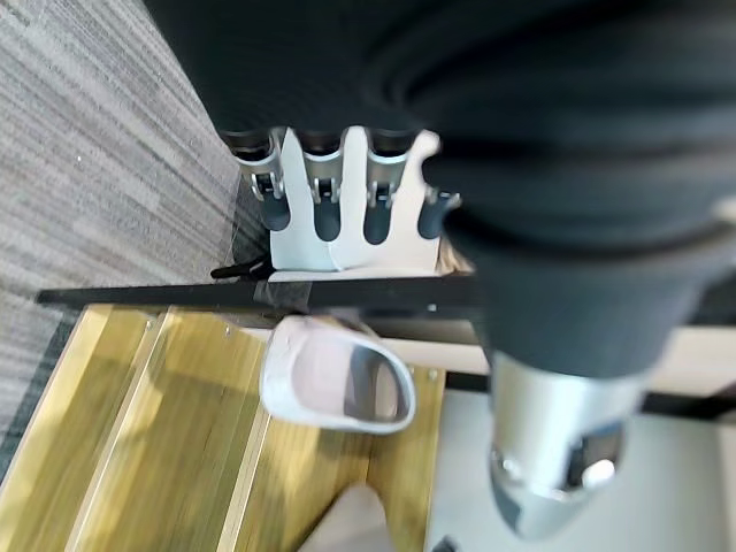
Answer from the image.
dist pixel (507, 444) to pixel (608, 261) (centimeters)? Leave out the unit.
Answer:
5.1
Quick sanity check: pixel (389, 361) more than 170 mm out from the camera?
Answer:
Yes
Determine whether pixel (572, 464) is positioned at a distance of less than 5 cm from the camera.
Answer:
No
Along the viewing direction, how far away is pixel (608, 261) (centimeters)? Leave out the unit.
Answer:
5.0
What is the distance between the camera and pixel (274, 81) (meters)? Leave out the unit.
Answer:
0.065
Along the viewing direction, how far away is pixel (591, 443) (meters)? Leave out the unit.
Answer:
0.073
